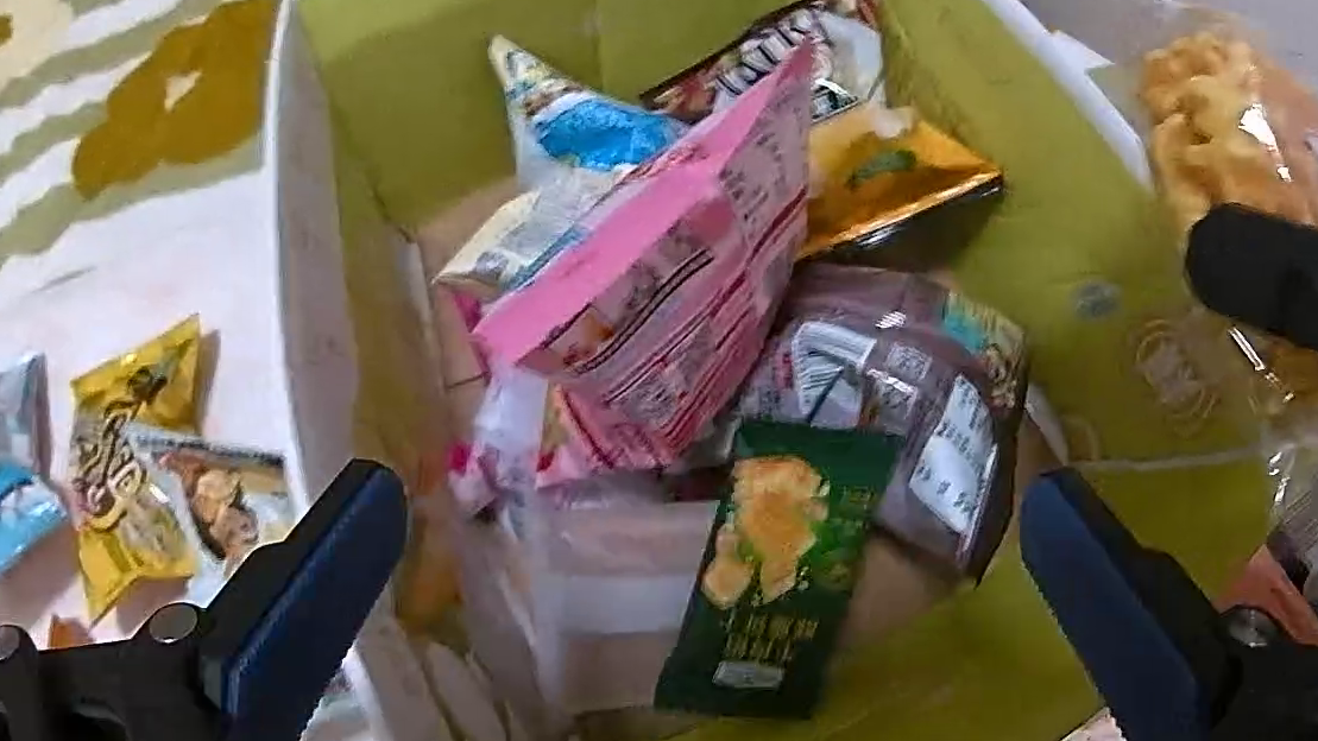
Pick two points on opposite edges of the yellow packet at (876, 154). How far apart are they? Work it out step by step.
Actual span ≈ 4.7 cm
Opposite edges: (856, 105), (904, 222)
Span in pixels = √((904 − 856)² + (222 − 105)²) = 126 px
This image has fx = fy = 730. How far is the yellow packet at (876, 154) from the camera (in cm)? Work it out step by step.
Distance from the camera = focal length × actual span / span in pixels = 730 × 4.7 / 126 = 27.2 cm
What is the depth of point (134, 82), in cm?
60.5
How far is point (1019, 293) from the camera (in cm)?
28.0
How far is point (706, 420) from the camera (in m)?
0.216
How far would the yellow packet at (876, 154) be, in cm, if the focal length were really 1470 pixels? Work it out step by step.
Distance from the camera = focal length × actual span / span in pixels = 1470 × 4.7 / 126 = 54.8 cm
